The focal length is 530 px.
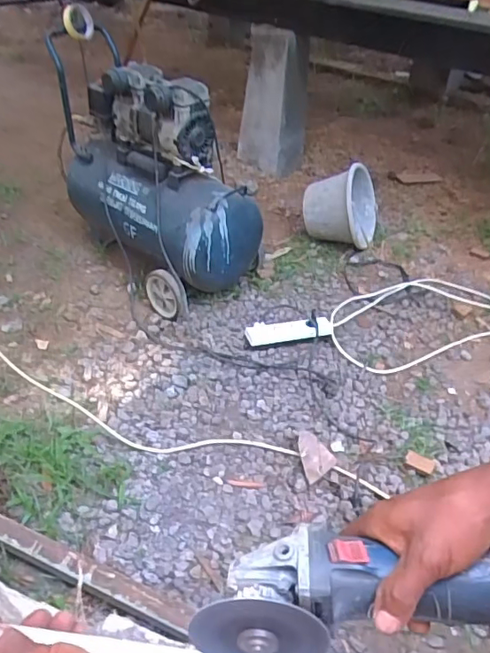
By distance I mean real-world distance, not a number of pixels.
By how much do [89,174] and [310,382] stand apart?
880mm

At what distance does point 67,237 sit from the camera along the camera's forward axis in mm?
1712

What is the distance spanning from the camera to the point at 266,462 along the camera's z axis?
1141mm

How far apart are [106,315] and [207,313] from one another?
11.12 inches

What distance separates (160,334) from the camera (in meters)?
1.440

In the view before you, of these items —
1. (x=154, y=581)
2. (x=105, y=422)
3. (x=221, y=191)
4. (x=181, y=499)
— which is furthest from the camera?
(x=221, y=191)

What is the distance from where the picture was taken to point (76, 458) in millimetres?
1093

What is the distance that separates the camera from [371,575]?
383 mm

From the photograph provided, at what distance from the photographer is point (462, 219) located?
6.753ft

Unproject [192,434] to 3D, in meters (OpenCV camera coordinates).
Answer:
(-0.117, 0.241, 1.175)

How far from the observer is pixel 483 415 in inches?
51.73

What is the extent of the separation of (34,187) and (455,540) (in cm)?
194.0

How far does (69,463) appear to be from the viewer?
1079 mm

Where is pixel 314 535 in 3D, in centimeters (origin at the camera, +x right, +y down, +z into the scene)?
(5.3, 16.1, 40.5)

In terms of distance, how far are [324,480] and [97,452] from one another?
0.482 metres

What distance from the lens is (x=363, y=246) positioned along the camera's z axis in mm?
1839

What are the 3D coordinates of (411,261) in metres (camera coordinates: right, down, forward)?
(0.576, -0.224, 1.835)

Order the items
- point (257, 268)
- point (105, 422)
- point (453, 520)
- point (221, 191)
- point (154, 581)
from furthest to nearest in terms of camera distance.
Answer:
point (257, 268), point (221, 191), point (105, 422), point (154, 581), point (453, 520)

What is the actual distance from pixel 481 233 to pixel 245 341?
110.7 centimetres

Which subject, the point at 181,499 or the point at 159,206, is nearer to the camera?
the point at 181,499

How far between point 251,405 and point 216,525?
312 mm

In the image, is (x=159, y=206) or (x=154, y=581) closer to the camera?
(x=154, y=581)

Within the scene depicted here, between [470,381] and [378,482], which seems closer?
[378,482]
